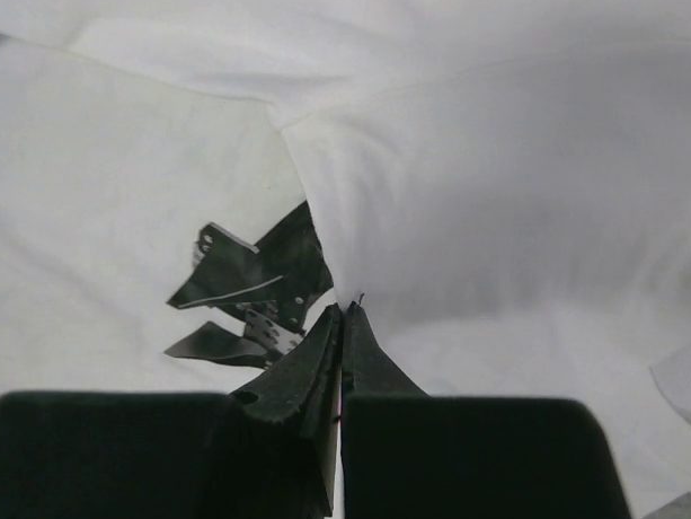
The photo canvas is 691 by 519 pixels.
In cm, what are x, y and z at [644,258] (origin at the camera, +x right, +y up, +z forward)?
(12.1, 0.0, 17.3)

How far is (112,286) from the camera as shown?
20.1 cm

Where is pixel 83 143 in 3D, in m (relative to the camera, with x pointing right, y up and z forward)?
(-0.100, 0.044, 0.172)

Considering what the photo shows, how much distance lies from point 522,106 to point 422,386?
0.427 feet

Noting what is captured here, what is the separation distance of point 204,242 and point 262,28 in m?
0.085

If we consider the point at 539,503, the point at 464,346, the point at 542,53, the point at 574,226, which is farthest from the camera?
the point at 464,346

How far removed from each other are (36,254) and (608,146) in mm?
237

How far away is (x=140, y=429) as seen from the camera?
33 mm

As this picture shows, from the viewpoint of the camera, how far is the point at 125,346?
0.217m

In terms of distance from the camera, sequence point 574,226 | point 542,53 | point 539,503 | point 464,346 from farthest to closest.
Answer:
point 464,346
point 574,226
point 542,53
point 539,503

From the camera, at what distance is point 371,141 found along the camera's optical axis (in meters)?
0.161

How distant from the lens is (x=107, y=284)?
0.201 m

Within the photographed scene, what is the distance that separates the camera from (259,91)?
15.8cm

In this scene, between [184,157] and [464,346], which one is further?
[464,346]

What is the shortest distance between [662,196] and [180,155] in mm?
183

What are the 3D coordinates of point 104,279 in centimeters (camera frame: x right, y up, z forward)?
(-10.8, -0.9, 20.0)

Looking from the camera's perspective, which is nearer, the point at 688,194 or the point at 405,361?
the point at 688,194

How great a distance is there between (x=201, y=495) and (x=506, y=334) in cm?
18.6

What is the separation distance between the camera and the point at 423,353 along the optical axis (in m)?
0.203

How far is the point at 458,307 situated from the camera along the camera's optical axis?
0.190 m

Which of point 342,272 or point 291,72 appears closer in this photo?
point 291,72

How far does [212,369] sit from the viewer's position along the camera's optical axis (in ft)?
0.716

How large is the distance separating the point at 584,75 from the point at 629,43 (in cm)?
1.5
